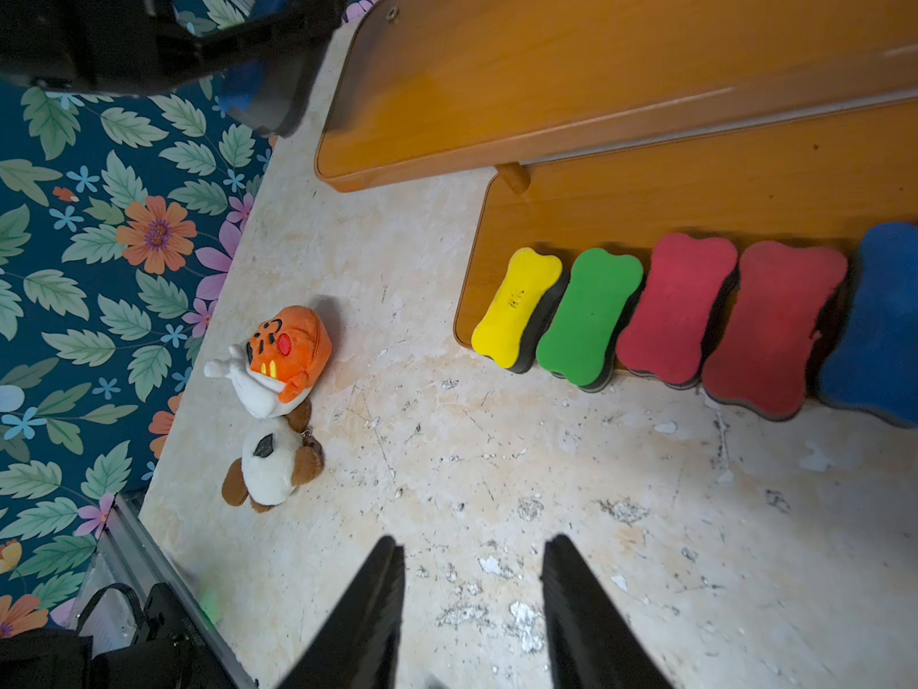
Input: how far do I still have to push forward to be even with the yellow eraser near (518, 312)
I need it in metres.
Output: 0.153 metres.
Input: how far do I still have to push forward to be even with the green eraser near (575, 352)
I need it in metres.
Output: 0.120 metres.
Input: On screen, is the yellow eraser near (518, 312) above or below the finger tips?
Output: Above.
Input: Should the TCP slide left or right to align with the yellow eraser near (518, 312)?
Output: Right.
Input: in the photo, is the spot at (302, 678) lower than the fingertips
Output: Yes.
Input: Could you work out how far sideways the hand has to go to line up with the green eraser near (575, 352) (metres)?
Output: Right by 0.061 metres.
